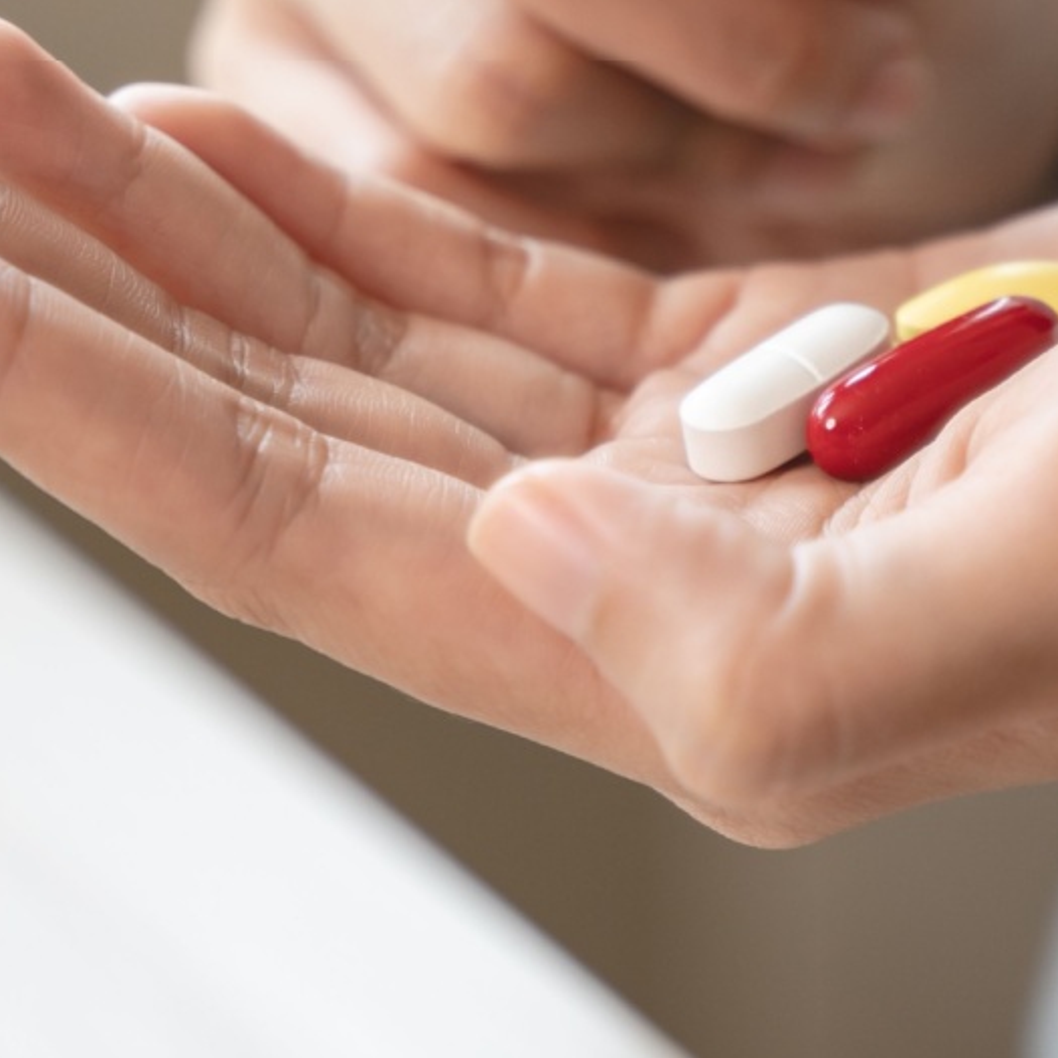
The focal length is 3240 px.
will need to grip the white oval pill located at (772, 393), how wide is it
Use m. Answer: Roughly 0.009 m.
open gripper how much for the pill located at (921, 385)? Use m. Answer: Somewhere near 0.007 m.
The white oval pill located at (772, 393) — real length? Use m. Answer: I'd guess 0.018 m.
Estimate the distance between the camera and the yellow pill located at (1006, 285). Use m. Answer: It's about 0.256 m away.
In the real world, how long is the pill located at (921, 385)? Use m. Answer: I'd say 0.021 m.
